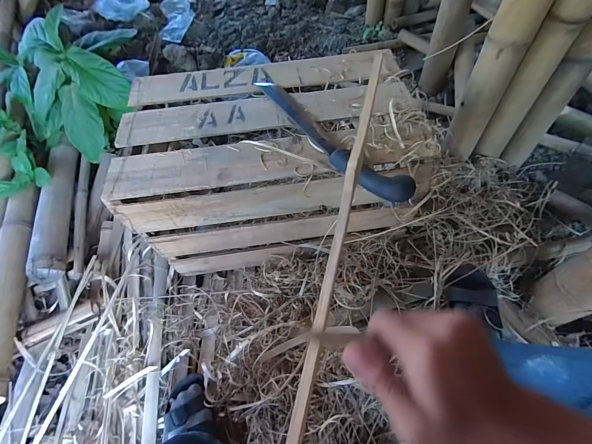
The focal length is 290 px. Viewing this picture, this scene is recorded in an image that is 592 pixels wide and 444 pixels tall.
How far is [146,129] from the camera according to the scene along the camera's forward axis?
577 mm

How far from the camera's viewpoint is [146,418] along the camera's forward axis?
626mm

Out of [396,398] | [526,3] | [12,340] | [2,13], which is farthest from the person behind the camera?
[2,13]

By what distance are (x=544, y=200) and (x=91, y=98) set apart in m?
1.27

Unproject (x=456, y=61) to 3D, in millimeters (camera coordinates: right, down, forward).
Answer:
(580, -581, 1060)

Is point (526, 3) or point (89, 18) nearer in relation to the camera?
point (526, 3)

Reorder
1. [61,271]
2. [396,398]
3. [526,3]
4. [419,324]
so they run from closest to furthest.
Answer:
[396,398] → [419,324] → [526,3] → [61,271]

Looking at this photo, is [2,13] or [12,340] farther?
[2,13]

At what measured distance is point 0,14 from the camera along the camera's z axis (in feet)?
3.77

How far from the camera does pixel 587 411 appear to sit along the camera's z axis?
0.29m

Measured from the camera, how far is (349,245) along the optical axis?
70.1 cm

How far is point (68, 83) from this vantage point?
80.5 centimetres

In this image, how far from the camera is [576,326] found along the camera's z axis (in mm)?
685

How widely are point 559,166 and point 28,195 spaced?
1.62 m

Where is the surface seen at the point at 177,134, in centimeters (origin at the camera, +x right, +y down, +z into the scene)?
(-23.0, -16.8, 56.2)

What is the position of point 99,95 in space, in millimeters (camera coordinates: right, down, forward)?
(-554, -355, 818)

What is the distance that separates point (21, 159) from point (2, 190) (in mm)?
106

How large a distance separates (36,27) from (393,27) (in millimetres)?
1329

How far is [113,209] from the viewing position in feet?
1.68

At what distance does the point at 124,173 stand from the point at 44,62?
0.60 m

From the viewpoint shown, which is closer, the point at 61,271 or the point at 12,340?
the point at 12,340

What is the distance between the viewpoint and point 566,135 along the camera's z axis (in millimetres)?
980

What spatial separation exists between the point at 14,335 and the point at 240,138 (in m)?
0.83
